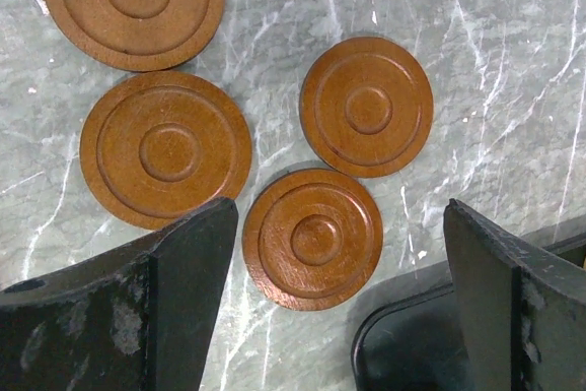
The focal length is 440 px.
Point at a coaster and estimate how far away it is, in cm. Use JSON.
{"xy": [164, 143], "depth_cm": 30.0}
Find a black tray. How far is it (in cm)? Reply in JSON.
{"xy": [409, 353], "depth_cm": 37.4}
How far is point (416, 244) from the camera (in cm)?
37.4
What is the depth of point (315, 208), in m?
0.34
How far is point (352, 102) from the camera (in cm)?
34.2
